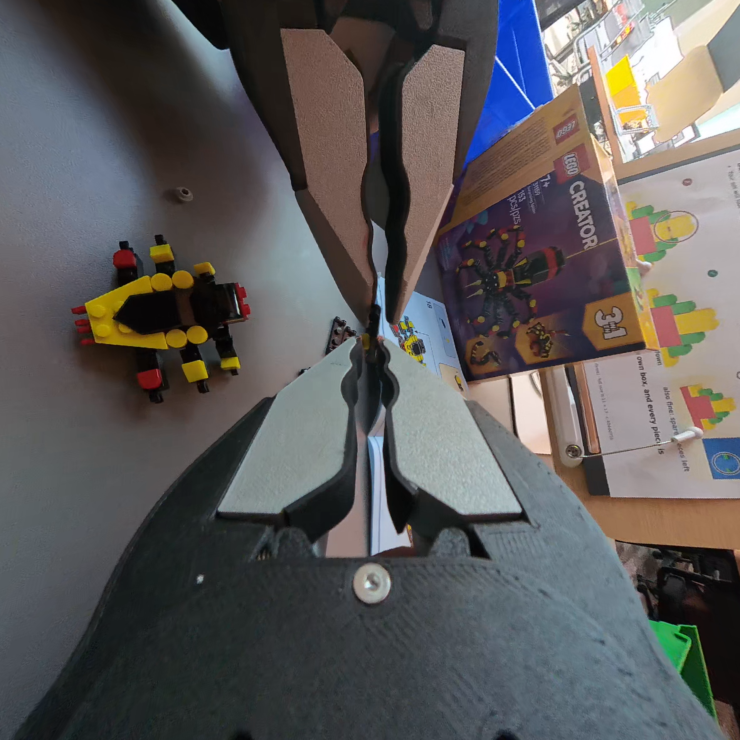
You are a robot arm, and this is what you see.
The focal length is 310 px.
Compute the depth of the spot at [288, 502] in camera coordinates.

66 mm

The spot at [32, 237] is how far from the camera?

128 mm

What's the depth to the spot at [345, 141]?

108 mm

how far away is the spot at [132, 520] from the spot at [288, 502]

111 mm

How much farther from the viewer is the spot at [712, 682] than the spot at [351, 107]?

1158 mm

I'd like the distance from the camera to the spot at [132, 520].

131 mm

